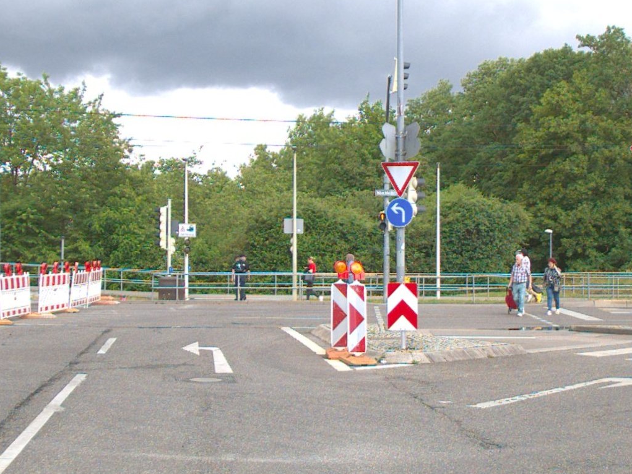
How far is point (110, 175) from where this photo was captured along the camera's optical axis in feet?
168

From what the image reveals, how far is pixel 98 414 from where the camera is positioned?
10.2 meters

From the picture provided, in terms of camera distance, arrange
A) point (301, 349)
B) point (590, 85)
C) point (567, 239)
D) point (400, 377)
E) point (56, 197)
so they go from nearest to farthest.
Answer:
point (400, 377) → point (301, 349) → point (56, 197) → point (567, 239) → point (590, 85)

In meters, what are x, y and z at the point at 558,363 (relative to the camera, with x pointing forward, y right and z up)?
(15.75, 3.84, -1.91)

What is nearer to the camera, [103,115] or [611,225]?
[103,115]

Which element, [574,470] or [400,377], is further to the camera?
[400,377]

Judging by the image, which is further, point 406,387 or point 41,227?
point 41,227

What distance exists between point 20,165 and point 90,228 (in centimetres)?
451

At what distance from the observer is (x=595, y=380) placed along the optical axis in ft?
44.4

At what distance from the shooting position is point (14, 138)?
50.3 meters

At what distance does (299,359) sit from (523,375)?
382cm

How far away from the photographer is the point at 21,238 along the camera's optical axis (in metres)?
49.8

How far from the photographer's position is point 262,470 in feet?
24.7

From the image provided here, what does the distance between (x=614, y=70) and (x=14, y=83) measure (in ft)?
142

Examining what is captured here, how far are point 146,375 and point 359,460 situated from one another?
6321 millimetres

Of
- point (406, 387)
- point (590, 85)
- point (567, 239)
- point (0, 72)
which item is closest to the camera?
point (406, 387)

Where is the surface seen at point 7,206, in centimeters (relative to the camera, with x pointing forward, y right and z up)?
(4955, -1518, 139)

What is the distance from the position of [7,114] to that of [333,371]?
4248 cm

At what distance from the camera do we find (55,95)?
53797mm

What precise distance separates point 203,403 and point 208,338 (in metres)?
8.60

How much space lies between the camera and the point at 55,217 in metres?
50.2

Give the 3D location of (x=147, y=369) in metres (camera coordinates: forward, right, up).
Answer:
(14.71, -2.48, -1.86)

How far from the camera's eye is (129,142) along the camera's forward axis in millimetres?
52647
